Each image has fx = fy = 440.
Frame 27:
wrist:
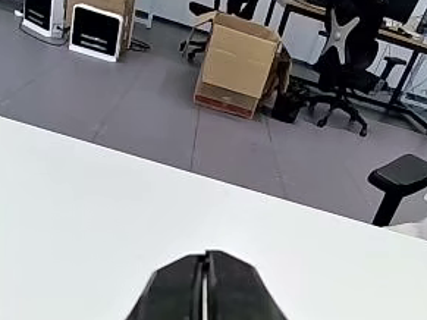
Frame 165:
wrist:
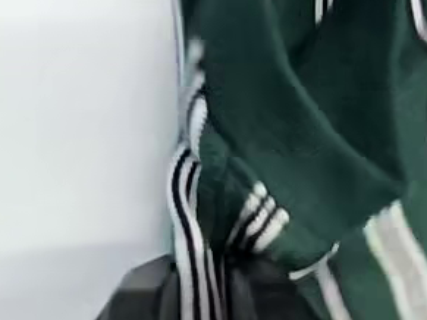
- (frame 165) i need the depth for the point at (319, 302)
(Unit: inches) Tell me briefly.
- The depth of the point at (319, 302) is 3.9 in.
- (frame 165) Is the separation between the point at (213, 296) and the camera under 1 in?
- no
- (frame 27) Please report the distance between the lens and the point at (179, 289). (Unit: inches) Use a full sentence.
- From the lens, the point at (179, 289) is about 3.1 in away.
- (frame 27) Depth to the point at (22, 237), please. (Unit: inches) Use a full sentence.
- The z-distance from the camera to the point at (22, 237) is 11.1 in.
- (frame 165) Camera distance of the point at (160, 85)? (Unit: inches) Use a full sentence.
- In camera coordinates, the point at (160, 85) has a depth of 4.2 in.
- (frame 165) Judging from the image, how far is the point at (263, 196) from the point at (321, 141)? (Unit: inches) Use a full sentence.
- The segment joining the point at (263, 196) and the point at (321, 141) has a length of 0.8 in.
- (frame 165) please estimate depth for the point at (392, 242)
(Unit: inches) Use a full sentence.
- From the lens, the point at (392, 242) is about 4.2 in away.
